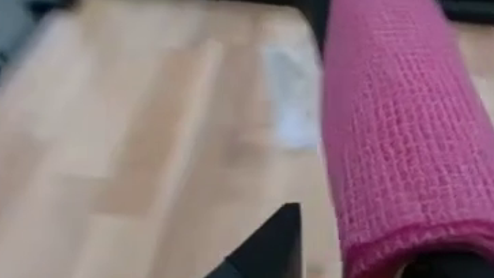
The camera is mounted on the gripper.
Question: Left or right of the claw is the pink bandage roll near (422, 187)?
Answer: right

